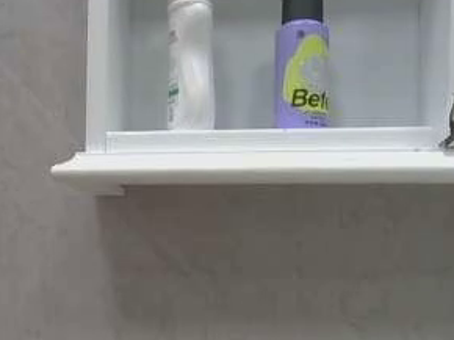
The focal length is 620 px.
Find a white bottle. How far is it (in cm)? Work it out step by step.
Location: (190, 10)
Opposite edges: (169, 46), (210, 46)
Size in the image = 210 - 169 = 41 px
True size ≈ 3.4 cm
Depth = focal length * true size / size in the image = 620 * 3.4 / 41 = 51.4 cm
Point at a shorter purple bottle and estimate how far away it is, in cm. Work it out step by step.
Location: (301, 46)
Opposite edges: (276, 57), (327, 57)
Size in the image = 327 - 276 = 51 px
True size ≈ 4.1 cm
Depth = focal length * true size / size in the image = 620 * 4.1 / 51 = 49.8 cm
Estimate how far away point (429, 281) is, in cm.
54.5
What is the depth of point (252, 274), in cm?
57.5
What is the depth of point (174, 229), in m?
0.589
